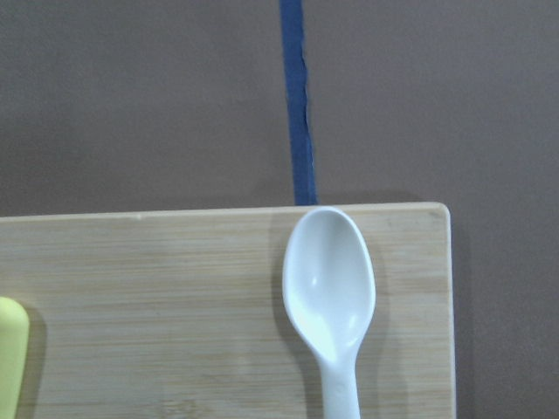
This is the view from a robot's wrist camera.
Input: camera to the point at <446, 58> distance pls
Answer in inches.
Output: 7.5 in
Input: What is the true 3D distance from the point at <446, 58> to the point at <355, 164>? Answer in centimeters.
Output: 6.6 cm
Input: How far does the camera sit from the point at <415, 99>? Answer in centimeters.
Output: 19.1 cm
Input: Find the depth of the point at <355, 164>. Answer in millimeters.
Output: 193 mm
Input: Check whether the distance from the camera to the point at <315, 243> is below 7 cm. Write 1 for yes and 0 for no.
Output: 0
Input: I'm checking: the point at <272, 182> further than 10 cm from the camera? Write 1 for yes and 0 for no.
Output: 1
